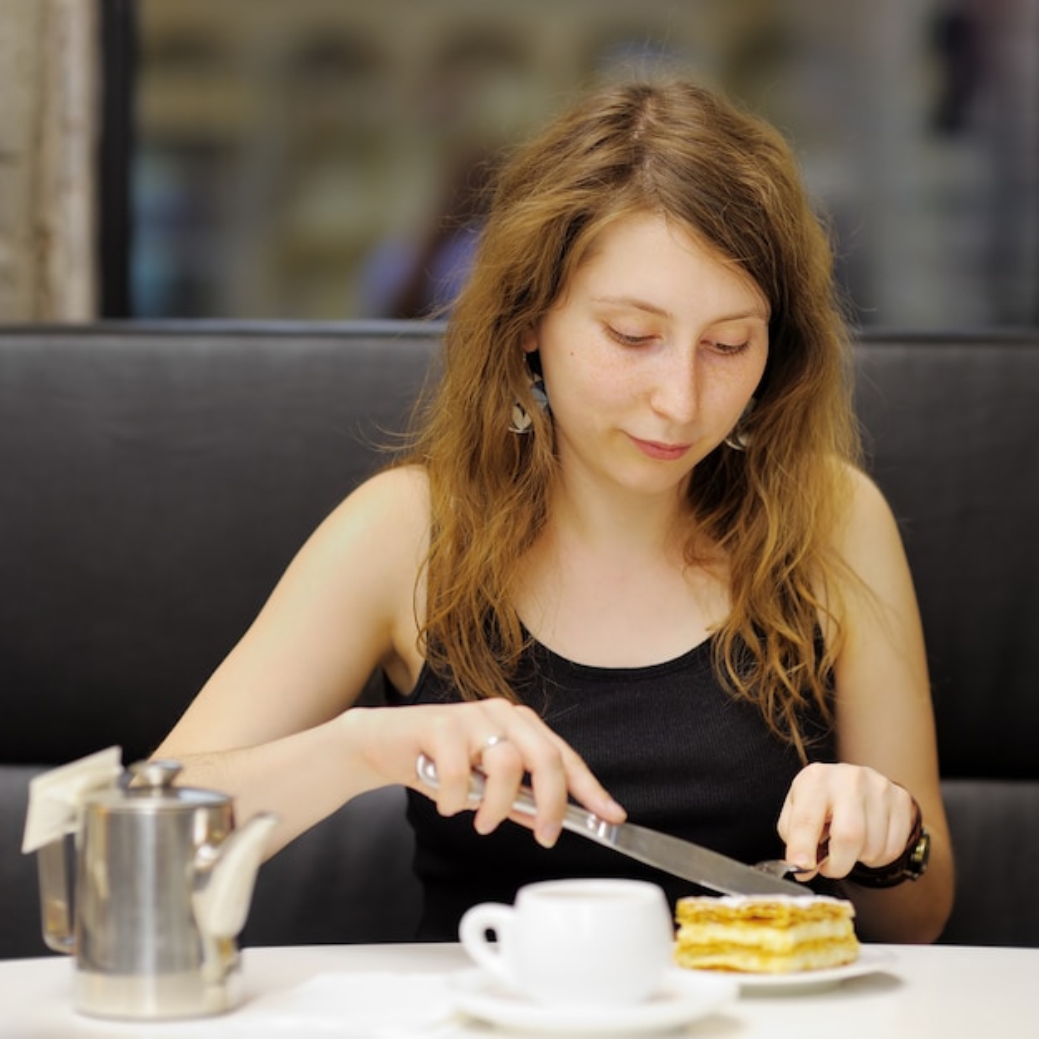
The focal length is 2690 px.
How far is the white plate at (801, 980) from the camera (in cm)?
148.9
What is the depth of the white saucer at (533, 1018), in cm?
136.7
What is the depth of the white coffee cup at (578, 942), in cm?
136.2
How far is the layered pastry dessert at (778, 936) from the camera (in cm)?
150.2
